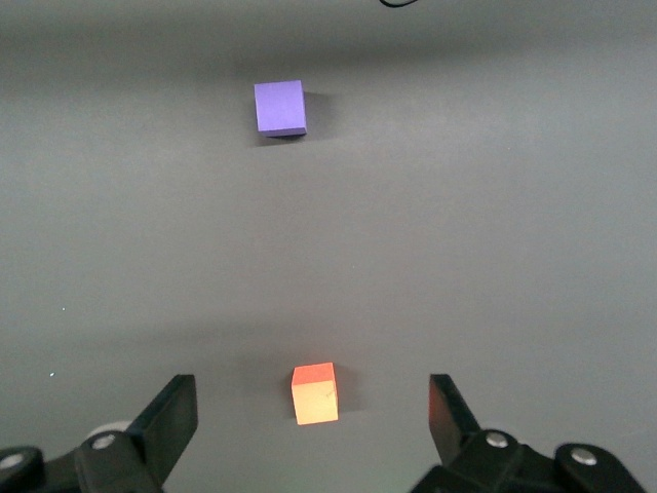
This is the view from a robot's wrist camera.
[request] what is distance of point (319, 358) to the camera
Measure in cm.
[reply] That's 62.9 centimeters.
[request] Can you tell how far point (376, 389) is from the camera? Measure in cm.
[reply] Looks like 63.8 centimeters.
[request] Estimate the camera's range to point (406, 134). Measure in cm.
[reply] Point (406, 134) sits about 58.0 centimeters away.
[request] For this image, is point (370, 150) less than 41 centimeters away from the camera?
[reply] Nope.
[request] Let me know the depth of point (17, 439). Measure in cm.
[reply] Point (17, 439) sits about 64.5 centimeters away.
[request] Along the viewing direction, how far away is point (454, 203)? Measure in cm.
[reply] It's roughly 59.5 centimeters from the lens.
